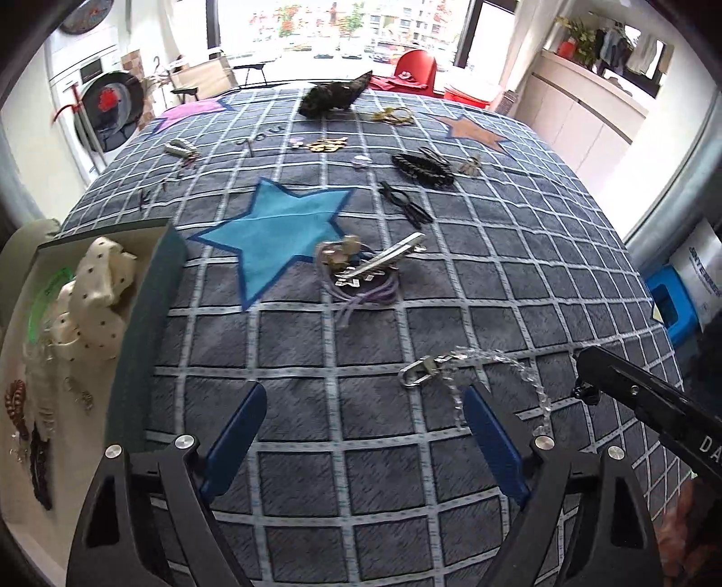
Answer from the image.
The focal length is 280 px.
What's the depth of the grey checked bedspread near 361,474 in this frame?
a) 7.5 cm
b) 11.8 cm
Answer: b
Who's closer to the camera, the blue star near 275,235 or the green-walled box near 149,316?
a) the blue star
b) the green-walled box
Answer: b
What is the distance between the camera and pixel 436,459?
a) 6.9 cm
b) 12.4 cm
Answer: b
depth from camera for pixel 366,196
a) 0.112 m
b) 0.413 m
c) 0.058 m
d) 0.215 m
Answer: d
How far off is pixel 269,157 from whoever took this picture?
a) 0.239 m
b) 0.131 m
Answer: a
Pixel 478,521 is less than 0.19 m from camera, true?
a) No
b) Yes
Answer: b
